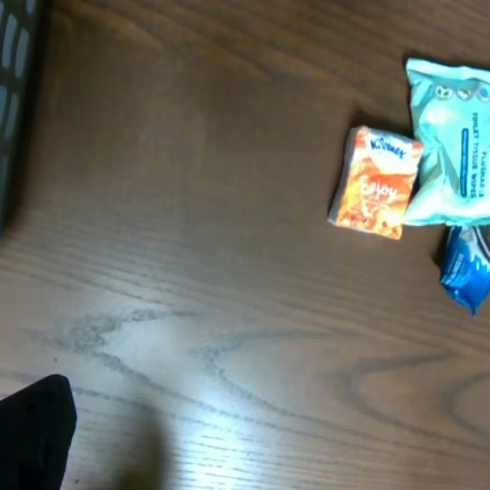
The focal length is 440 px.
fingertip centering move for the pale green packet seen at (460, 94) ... 5.0 inches to the right, 1.2 inches up
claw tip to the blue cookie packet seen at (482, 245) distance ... 11.3 inches
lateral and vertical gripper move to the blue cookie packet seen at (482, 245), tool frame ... 6.0 inches to the right, 3.0 inches down
